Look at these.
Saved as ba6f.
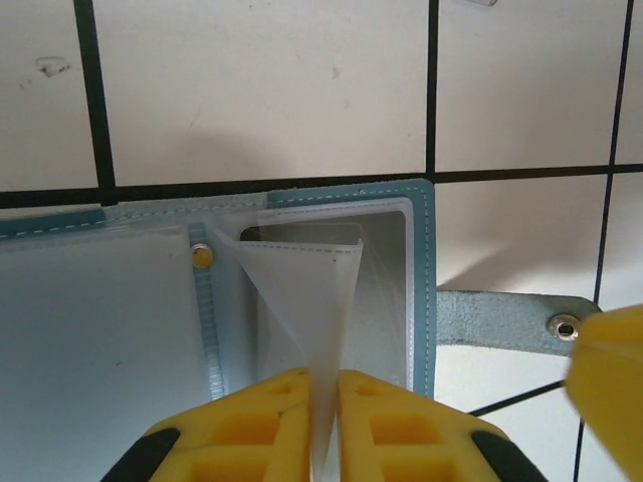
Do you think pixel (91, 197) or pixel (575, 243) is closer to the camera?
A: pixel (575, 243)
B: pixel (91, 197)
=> B
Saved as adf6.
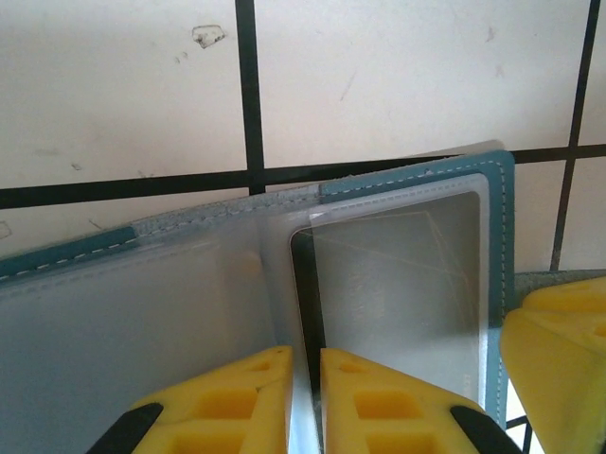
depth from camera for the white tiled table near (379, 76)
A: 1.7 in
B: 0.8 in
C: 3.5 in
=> C
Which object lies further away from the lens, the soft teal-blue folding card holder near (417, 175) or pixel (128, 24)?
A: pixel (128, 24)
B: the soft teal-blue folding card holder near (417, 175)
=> B
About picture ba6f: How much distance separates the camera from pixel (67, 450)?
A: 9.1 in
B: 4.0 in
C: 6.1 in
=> B
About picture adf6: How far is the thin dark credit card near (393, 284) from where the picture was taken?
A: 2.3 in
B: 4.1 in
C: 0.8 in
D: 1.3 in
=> B
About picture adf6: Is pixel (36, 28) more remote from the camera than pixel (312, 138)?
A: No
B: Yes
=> A
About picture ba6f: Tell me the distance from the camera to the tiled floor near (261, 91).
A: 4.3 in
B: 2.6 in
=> A
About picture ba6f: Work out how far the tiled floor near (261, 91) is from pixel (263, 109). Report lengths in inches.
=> 0.2 in.
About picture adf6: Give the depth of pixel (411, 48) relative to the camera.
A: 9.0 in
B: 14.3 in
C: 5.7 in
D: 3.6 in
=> D
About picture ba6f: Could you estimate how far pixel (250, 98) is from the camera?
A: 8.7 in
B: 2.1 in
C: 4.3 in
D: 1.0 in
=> C
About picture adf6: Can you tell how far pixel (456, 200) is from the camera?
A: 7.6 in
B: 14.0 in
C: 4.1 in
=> C
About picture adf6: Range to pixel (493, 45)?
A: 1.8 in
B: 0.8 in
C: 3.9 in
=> C
